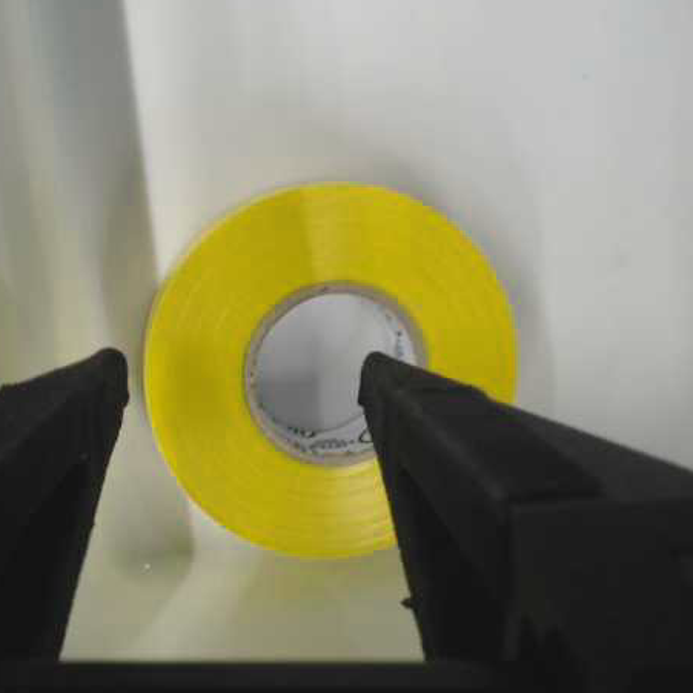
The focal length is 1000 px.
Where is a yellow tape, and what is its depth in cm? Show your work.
Location: (329, 237)
Endpoints: (199, 506), (442, 215)
Span in the image = √((442 − 199)² + (506 − 215)²) = 379 px
Actual span ≈ 7.4 cm
Depth = focal length × actual span / span in the image = 1000 × 7.4 / 379 = 19.5 cm
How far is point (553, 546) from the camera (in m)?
0.08
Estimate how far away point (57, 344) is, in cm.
19.7
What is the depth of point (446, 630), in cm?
11.9
